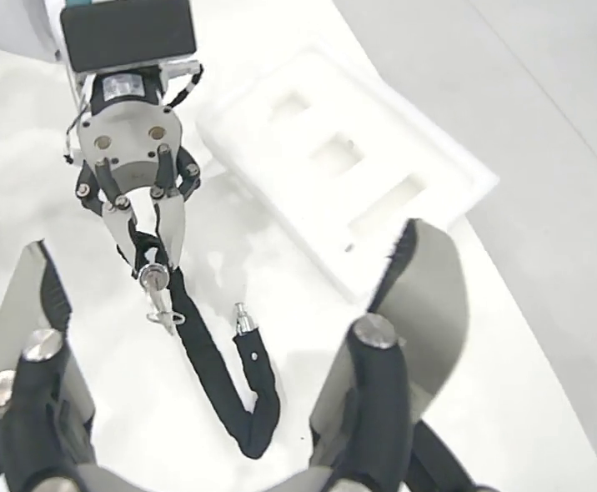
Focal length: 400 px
Q1. So how far is the spot at 468,32 from the spot at 323,141 (millimetres)?
A1. 1033

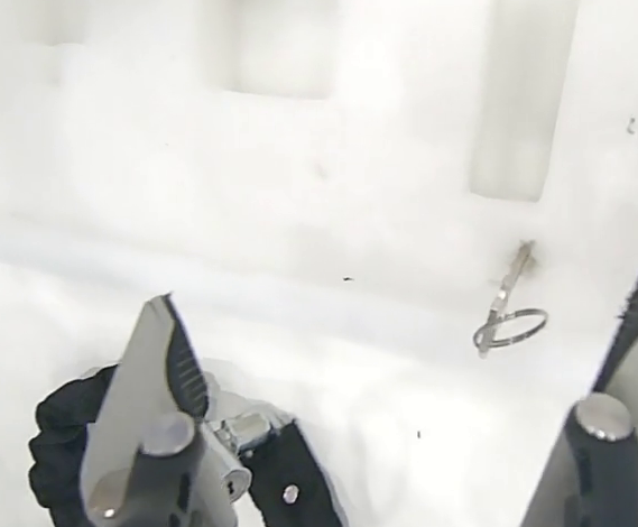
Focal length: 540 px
Q2. So how far is the spot at 96,157 from the spot at 114,218 (millimetres)?
A2. 25

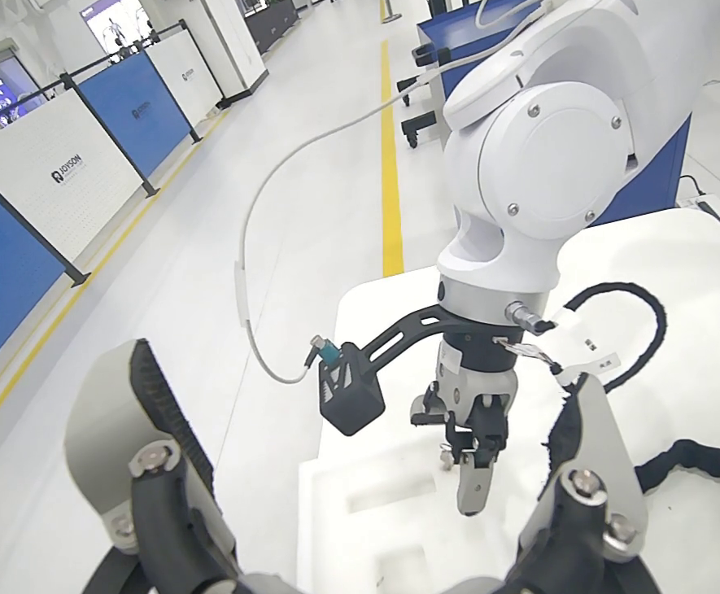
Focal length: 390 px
Q3. So how far is the spot at 358,408 from the spot at 376,387 (millimetres)?
A3. 18

